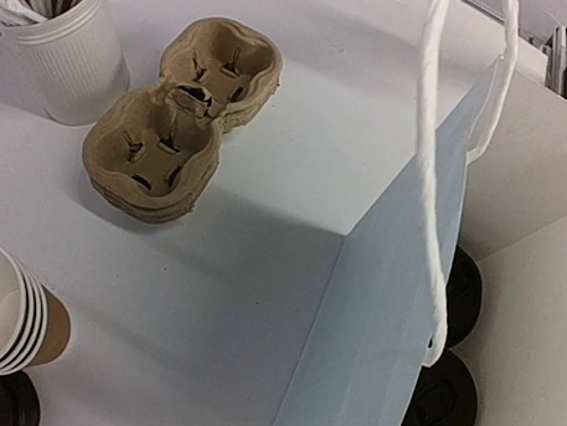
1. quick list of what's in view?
paper bag, pulp carriers, paper cups, dark lids, white ribbed container
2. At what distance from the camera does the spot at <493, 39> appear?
approximately 55.4 cm
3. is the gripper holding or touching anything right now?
No gripper is visible in the frame, so I can't see it holding or touching anything.
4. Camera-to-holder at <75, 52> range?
approximately 32.8 cm
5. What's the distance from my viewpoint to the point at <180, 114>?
approximately 35.9 cm
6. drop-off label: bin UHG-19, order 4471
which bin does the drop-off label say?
bin UHG-19
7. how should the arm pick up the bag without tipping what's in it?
Lift it slowly by both twisted handles and keep it upright.
